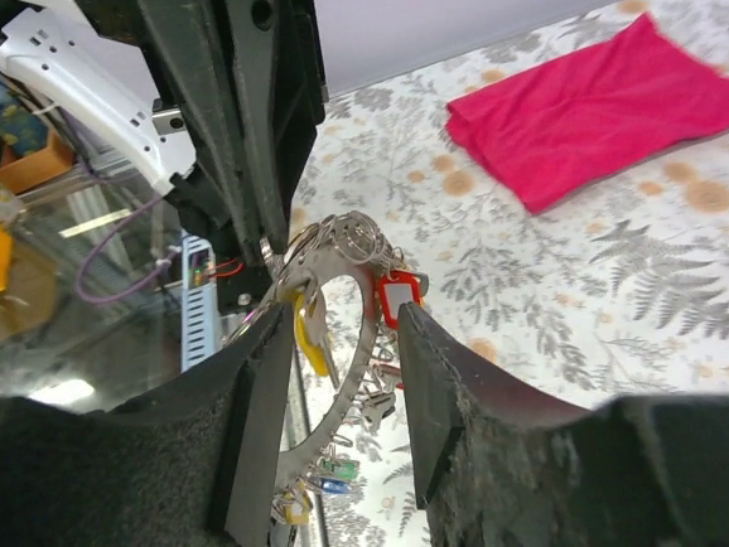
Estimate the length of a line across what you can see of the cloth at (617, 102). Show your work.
Actual span ≈ 29.8 cm
Edges: (482, 165), (702, 64)
Span in the image = √((702 - 482)² + (165 - 64)²) = 242 px
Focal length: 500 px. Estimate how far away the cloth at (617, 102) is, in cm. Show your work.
Depth = focal length · actual span / span in the image = 500 · 29.8 / 242 = 61.6 cm
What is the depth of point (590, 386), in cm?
44.0
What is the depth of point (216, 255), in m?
0.620
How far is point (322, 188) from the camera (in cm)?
65.9
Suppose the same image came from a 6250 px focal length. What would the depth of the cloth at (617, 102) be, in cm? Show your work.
Depth = focal length · actual span / span in the image = 6250 · 29.8 / 242 = 769.6 cm
